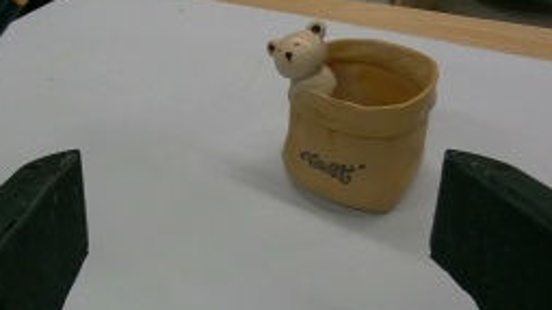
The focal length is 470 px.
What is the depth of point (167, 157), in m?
0.344
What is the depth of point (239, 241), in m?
0.274
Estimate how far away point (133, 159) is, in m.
0.348
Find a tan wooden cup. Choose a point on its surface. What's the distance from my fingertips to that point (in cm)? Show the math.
Where the fingertips would meet: at (255, 174), depth ~ 11.2 cm
Tan wooden cup: at (353, 148), depth ~ 24.5 cm
Forward = object depth - fingertip depth = 24.5 - 11.2 = 13.3 cm
Right of the fingertips ~ 6.2 cm
Down from the fingertips ~ -0.6 cm
Straight-line distance = sqrt(forward**2 + right**2 + down**2) = sqrt(13.3**2 + 6.2**2 + (-0.6)**2) = 14.7 cm
